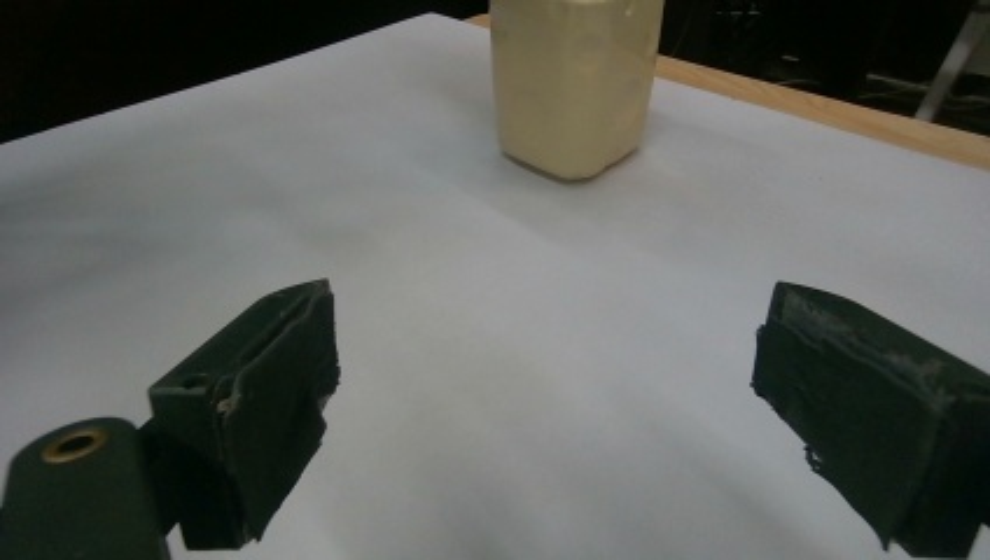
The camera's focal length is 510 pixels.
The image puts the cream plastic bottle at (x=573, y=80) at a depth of 10.9 in.
